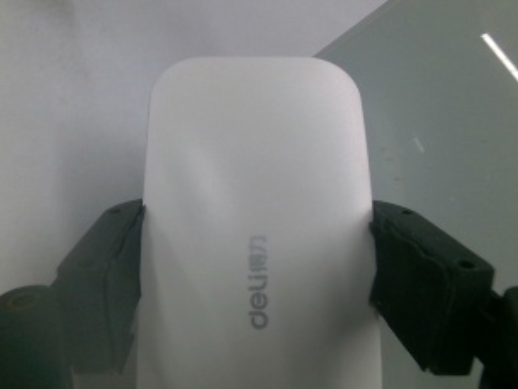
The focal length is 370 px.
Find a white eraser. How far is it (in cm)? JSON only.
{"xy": [259, 335], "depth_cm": 7.6}
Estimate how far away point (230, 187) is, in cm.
8.6
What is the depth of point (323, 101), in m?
0.09
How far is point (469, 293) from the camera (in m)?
0.06
